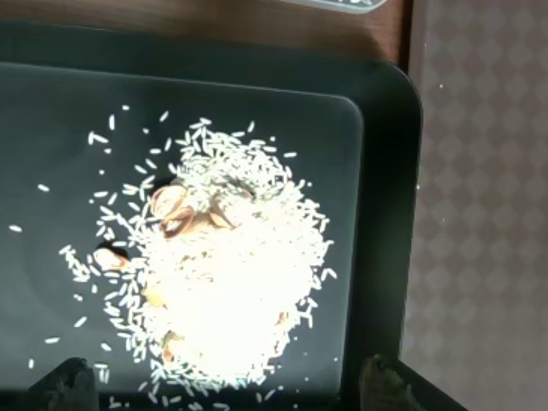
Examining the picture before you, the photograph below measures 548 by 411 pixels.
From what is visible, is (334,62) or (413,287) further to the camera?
(413,287)

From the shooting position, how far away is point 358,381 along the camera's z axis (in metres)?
0.260

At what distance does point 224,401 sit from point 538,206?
201 millimetres

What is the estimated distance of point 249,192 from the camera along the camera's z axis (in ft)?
0.794

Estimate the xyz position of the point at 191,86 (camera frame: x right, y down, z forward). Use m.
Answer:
(-0.041, -0.058, 0.236)

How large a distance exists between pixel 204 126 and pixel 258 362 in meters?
0.123

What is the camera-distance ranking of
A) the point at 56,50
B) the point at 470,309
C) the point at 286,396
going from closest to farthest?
the point at 56,50, the point at 286,396, the point at 470,309

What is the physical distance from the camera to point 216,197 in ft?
0.779

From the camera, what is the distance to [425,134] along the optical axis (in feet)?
0.873

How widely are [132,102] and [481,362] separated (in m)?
0.233

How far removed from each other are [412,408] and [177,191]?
17.9 centimetres

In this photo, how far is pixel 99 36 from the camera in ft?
0.645

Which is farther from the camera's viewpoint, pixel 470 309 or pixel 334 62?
pixel 470 309

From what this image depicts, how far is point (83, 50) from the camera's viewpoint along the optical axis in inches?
8.11

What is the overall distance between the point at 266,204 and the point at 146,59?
0.090 meters

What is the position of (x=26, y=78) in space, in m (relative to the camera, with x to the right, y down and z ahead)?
(-0.116, -0.060, 0.218)

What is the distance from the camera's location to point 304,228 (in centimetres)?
25.2

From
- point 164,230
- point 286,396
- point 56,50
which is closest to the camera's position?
point 56,50

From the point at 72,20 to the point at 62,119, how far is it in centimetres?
4.7

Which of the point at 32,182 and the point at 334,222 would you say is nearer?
the point at 32,182

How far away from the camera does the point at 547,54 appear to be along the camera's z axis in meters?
0.281

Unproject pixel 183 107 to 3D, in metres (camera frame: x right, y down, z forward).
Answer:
(-0.044, -0.048, 0.236)

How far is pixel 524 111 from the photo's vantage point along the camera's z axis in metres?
0.280
